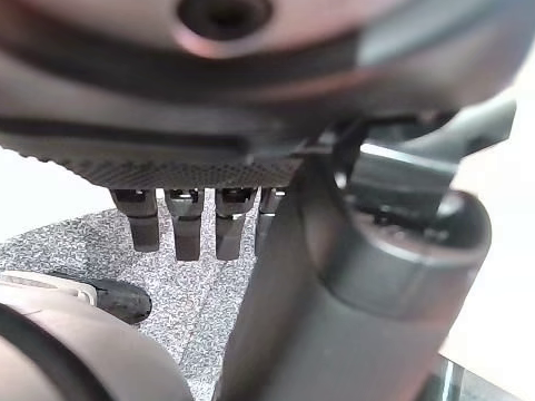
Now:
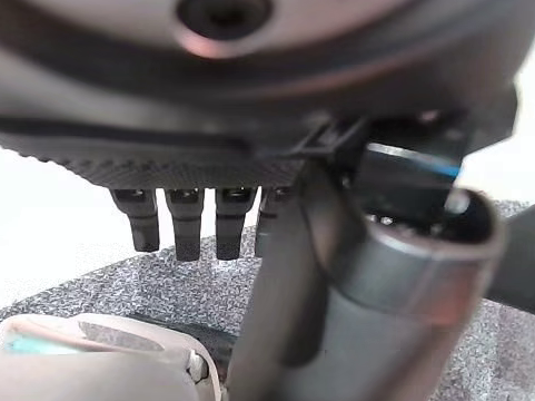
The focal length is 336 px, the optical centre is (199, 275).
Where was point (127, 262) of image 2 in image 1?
[45, 229]
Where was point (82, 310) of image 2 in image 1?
[7, 269]
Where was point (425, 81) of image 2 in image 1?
on the gripper
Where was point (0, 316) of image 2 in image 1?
out of view
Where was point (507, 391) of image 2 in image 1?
hidden
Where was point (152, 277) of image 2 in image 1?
[68, 242]
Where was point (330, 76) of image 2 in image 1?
on the gripper
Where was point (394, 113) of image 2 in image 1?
on the gripper
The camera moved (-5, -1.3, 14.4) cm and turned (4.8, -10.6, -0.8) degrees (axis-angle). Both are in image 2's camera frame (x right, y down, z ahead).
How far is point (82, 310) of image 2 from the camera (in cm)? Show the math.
Match in image 1: (7, 269)
Lens distortion: small
With the camera's turn undone = (7, 269) rotated by (-4.8, 10.6, 0.8) degrees = (82, 295)
Disparity in y = 295 - 310 = -15 px
Pixels from centre = 295 - 275 = 20 px
Depth = (focal length * move down - pixels from centre * move ahead) / disparity = (336 * (-1.3) - 20 * 14.4) / (-15) = (-436.8 - 288) / (-15) = -724.8 / (-15) = 48.3 cm
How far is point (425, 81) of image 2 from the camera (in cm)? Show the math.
Match in image 1: it moves with the camera, so can't triangulate
Depth: about 4.6 cm
